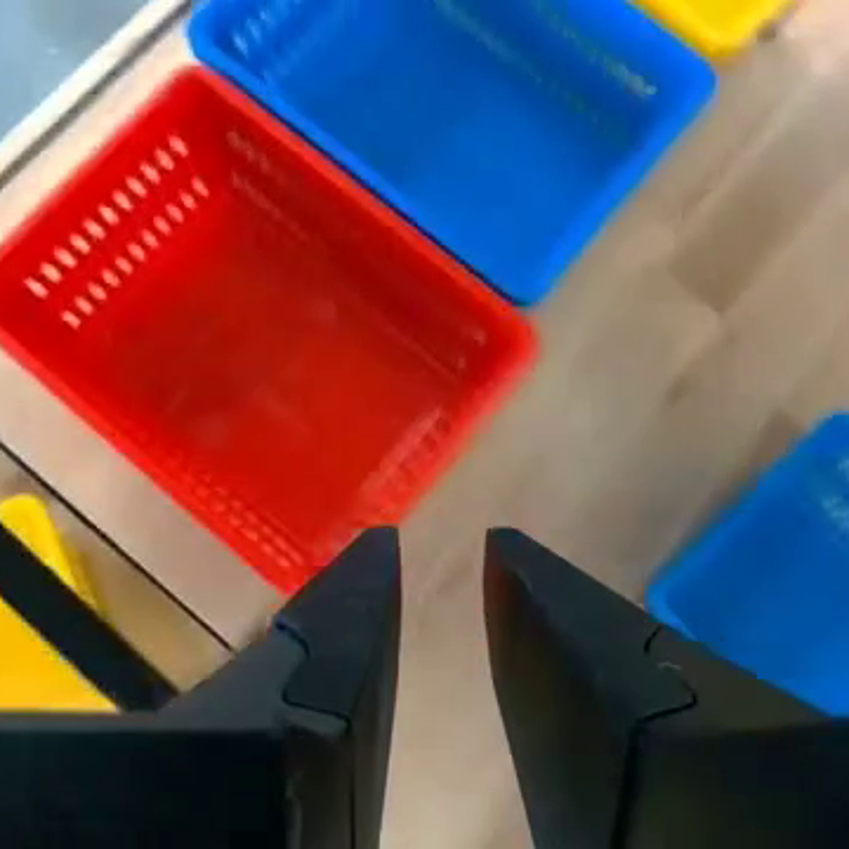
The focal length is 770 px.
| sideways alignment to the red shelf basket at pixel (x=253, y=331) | Left 2.5 in |
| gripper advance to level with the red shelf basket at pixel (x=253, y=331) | 8.2 in |
